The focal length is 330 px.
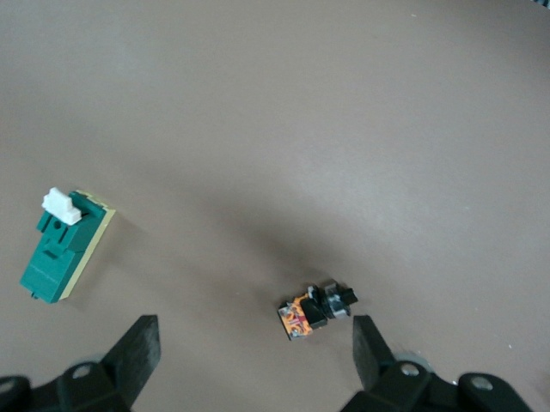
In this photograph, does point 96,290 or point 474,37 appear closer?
point 474,37

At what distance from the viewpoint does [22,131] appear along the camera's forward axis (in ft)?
1.267

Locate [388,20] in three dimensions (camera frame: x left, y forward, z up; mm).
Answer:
(-114, 336, 191)

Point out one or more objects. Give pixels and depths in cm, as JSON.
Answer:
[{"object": "small black-and-orange push button", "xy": [313, 311], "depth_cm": 32.4}, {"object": "switch", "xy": [64, 244], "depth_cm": 33.3}]

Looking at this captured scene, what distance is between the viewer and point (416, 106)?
1.099 ft

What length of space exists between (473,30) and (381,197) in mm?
189

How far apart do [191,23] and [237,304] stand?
1.018ft

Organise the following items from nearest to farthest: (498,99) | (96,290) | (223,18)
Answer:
(498,99), (223,18), (96,290)

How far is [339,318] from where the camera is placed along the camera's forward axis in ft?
1.141

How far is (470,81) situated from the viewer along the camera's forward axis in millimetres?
328

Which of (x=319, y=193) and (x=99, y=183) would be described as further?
(x=99, y=183)

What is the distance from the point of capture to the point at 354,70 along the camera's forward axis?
1.120ft

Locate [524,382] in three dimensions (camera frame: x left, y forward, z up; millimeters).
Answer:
(-246, 329, -175)

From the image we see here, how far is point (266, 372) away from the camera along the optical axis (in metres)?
0.359

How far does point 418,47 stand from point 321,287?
265 millimetres

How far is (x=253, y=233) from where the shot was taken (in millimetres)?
357

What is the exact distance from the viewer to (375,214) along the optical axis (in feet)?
1.122

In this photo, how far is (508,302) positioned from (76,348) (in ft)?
1.553
